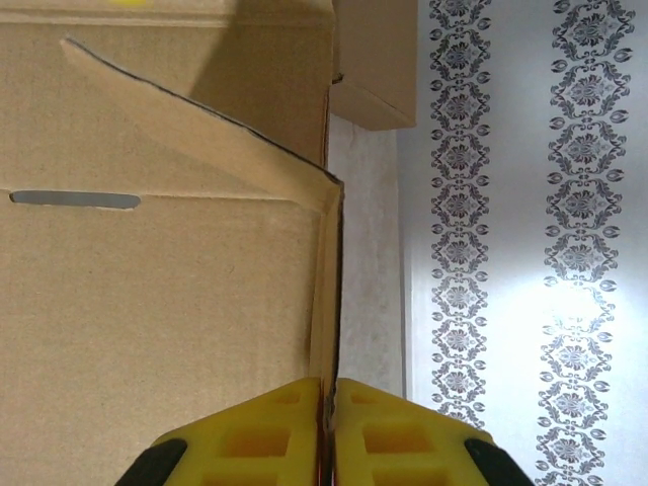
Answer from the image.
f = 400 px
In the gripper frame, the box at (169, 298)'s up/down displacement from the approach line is 1.1 cm up.
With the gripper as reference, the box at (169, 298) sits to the left.
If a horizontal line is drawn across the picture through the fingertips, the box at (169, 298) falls above it.
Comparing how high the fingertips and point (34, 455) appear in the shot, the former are higher.
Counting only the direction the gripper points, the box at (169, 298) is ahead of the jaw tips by 2.6 cm.
